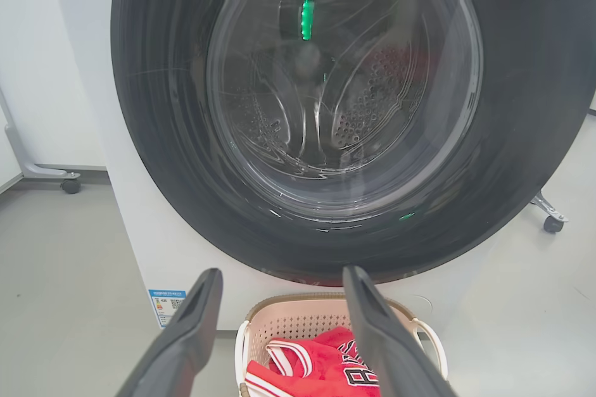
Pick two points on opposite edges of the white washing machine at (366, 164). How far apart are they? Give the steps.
Physical size ≈ 51.6 cm
Edge pixels: (107, 164), (557, 164)
Size in the image = 557 - 107 = 450 px
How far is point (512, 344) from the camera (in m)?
0.610
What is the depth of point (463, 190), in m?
0.373
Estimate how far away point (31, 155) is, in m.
0.986
